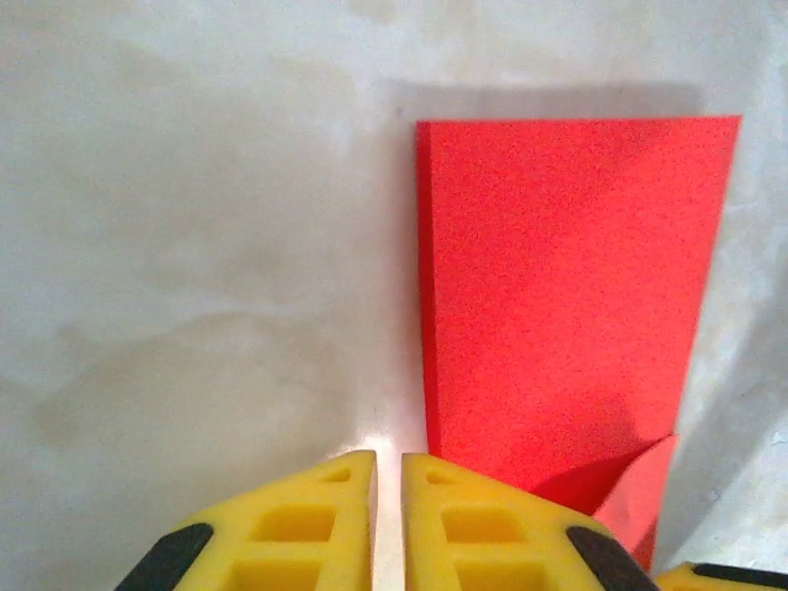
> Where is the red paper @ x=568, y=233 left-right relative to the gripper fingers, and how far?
From here, 4.1 centimeters to the right.
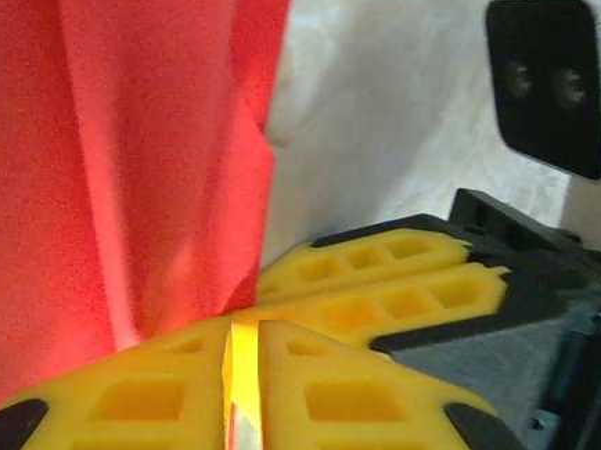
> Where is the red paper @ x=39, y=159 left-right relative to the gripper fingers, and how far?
From here, 3.2 centimeters to the left.
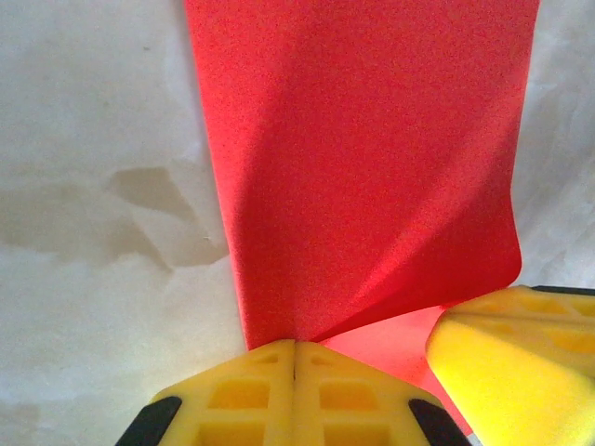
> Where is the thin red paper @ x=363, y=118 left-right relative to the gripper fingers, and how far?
From here, 1.5 centimeters to the right.
